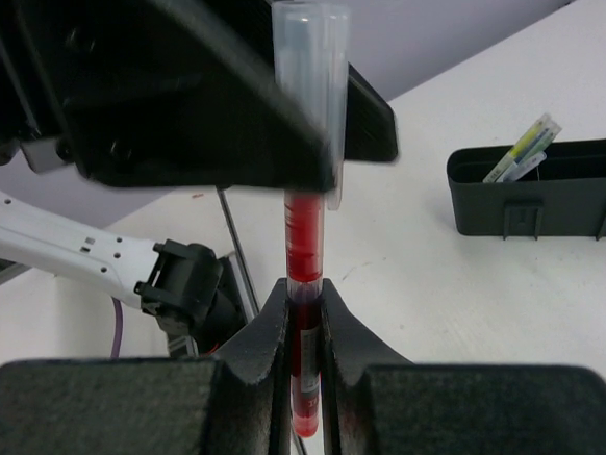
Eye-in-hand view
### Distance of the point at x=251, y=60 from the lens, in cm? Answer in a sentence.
Looking through the camera, the point at x=251, y=60 is about 7.9 cm away.

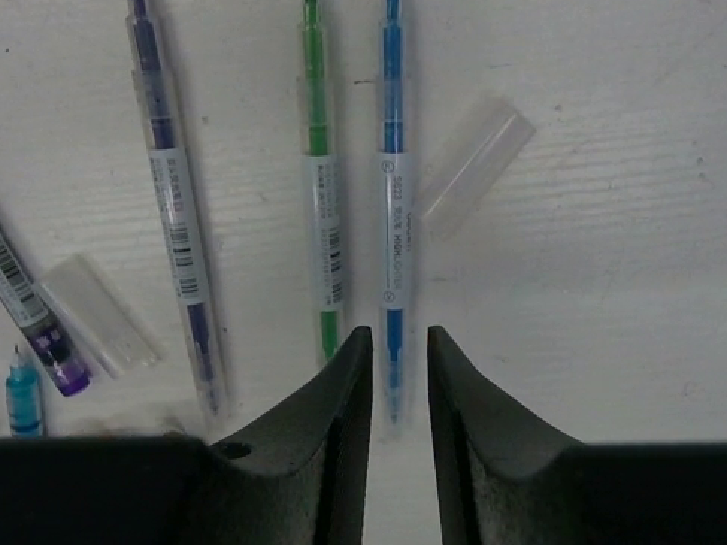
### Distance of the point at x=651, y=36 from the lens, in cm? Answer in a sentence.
Looking through the camera, the point at x=651, y=36 is about 14.8 cm away.

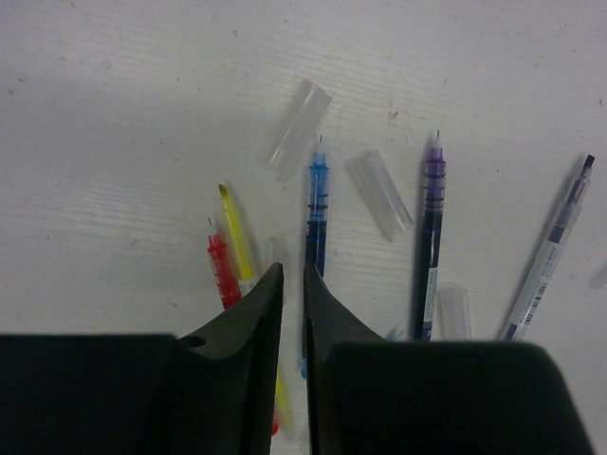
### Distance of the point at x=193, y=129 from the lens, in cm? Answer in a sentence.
Looking through the camera, the point at x=193, y=129 is about 16.2 cm away.

